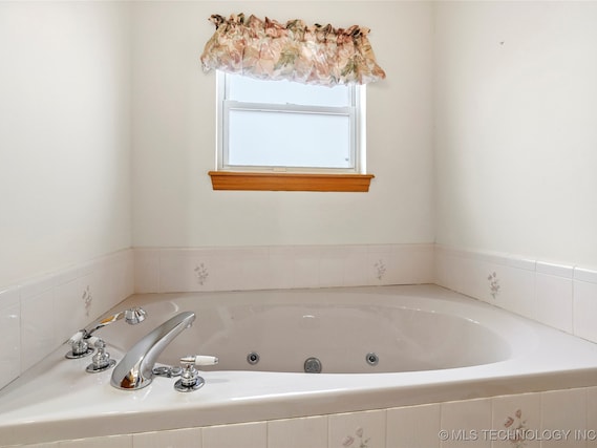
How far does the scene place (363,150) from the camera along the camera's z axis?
1.70 m

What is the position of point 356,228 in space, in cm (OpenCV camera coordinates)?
(30, 2, 166)

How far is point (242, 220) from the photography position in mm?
1563

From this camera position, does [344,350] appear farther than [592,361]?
Yes

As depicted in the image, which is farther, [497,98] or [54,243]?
[497,98]

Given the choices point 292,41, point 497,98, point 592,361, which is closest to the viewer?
point 592,361

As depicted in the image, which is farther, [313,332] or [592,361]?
[313,332]

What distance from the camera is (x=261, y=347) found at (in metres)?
1.39

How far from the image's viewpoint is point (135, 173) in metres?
1.49

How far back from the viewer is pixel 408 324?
1.41m

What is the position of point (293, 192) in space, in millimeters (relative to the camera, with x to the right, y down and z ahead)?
(-27, -159, 1600)

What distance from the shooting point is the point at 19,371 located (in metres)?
0.74

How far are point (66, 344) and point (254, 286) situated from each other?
80 cm

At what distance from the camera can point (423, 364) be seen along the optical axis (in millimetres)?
1317

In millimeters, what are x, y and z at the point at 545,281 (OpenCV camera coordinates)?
(842, 197, 1090)

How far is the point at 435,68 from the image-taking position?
5.61ft

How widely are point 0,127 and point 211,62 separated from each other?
0.99 m

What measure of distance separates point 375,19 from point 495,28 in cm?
61

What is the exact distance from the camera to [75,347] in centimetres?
84

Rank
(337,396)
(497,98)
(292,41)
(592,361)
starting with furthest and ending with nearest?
(292,41), (497,98), (592,361), (337,396)

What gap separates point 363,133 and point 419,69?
47 cm

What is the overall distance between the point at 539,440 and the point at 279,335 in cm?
93

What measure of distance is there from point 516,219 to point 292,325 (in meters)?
1.00
